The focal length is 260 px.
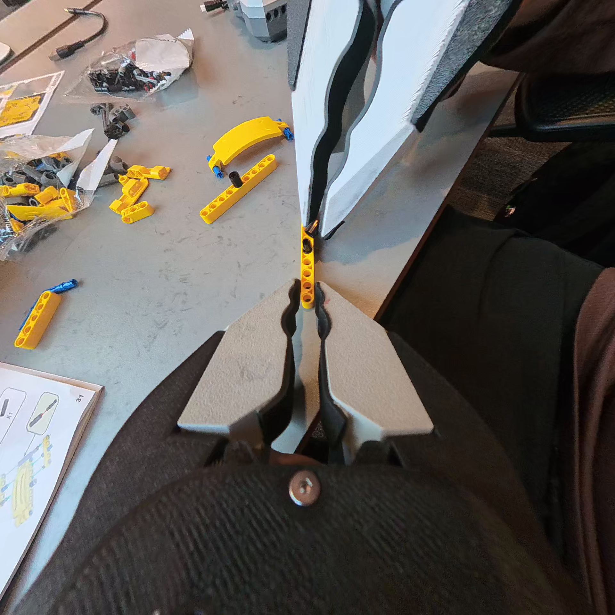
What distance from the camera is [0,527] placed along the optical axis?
0.429ft

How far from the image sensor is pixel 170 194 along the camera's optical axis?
0.21 metres

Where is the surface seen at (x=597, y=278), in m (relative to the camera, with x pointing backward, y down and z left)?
(-0.210, -0.024, -0.236)

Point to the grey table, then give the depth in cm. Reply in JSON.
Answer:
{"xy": [166, 282], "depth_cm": 17.6}

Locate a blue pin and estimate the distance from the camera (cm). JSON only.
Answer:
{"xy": [67, 286], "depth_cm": 18.3}

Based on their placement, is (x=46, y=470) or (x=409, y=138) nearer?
(x=409, y=138)

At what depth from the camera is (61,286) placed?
18.2 centimetres

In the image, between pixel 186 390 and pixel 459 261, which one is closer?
pixel 186 390

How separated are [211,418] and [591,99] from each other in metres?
0.29

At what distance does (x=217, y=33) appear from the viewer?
0.970 ft

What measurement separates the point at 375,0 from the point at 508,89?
14.5cm

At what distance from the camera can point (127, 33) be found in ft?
1.09

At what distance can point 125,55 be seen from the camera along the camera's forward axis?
25.8 centimetres

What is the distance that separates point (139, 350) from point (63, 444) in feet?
0.20

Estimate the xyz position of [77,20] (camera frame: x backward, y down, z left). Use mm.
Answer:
(-374, -417, 334)

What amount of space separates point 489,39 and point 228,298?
0.16m

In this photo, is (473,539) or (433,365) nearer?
(473,539)

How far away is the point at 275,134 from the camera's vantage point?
19.8cm

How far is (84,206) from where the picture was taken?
0.21 meters
